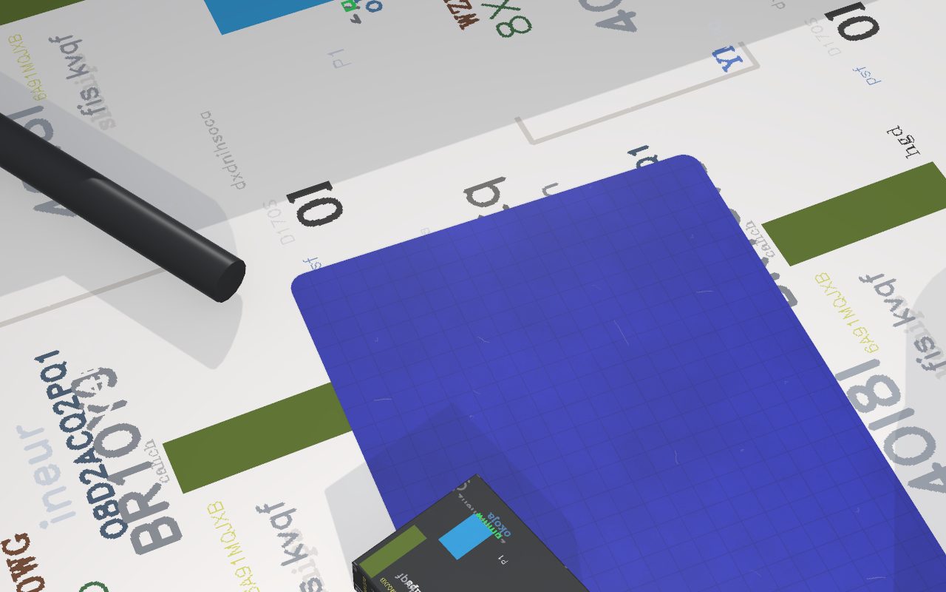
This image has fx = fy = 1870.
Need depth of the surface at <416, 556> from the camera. 0.847 meters
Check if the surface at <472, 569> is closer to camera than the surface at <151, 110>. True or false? true
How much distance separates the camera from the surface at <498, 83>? 1.056 meters
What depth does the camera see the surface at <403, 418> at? 0.923 meters
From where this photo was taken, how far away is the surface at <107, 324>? 0.955 meters
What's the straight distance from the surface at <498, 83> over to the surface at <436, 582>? 0.331 meters
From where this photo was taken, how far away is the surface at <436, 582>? 0.840 meters
